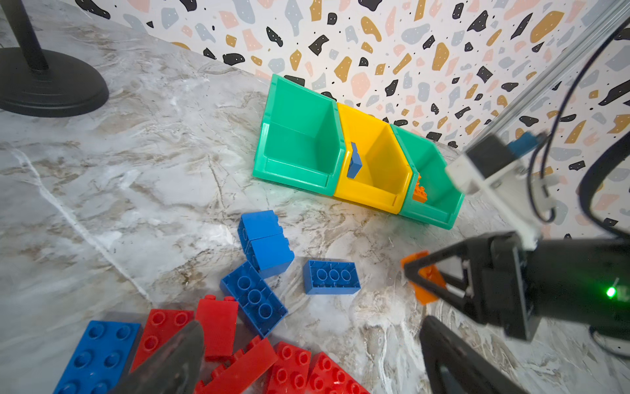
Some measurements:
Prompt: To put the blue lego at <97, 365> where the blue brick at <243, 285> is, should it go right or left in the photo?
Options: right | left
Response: right

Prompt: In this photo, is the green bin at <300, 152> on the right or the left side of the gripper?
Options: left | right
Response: left

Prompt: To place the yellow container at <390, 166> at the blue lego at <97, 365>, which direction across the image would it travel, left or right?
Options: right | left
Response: left

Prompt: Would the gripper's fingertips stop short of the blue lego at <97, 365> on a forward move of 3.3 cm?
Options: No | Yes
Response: No

